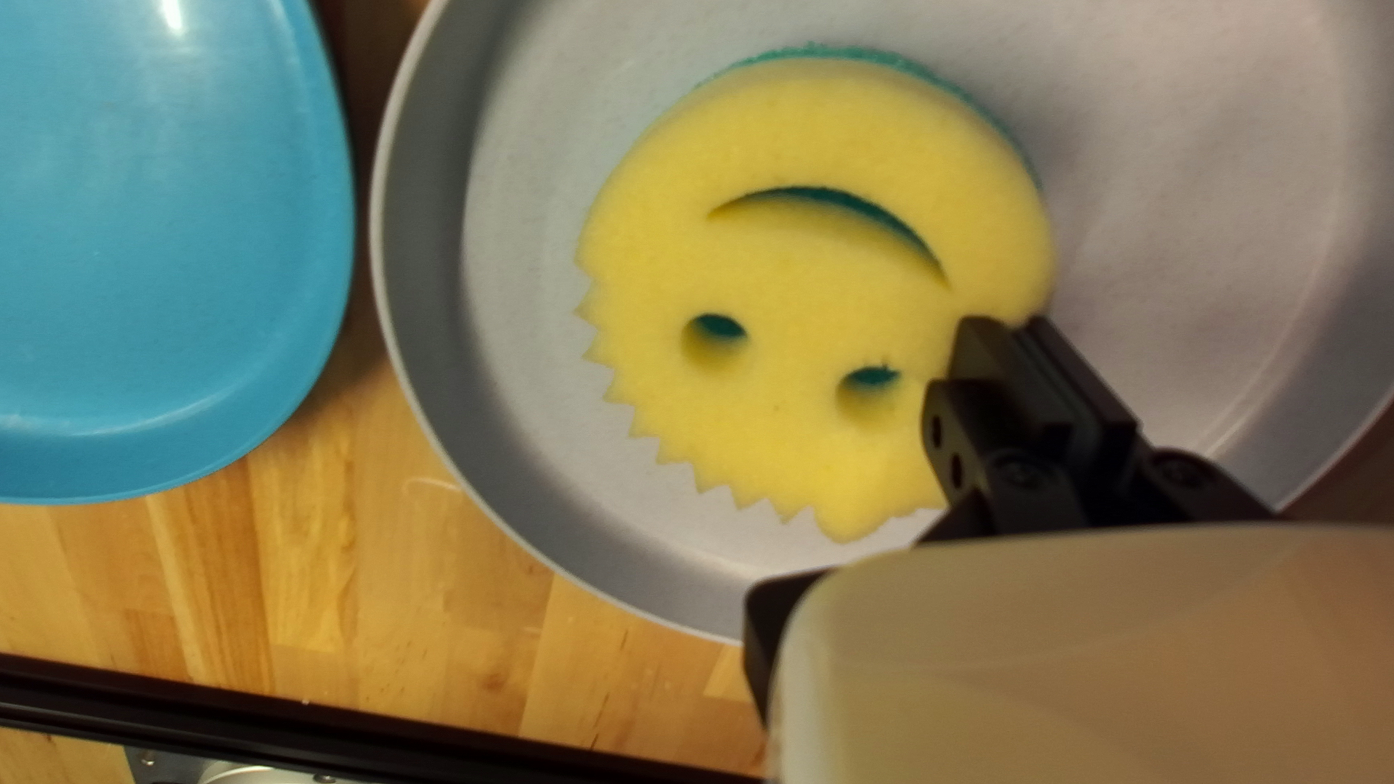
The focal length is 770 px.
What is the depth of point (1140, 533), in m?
0.080
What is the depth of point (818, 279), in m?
0.153
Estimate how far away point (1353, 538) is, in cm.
7.8
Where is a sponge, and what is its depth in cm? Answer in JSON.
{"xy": [784, 277], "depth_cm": 15.5}
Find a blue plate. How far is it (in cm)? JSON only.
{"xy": [160, 263], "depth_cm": 20.6}
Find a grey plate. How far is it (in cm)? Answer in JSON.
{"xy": [1162, 188], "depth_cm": 18.5}
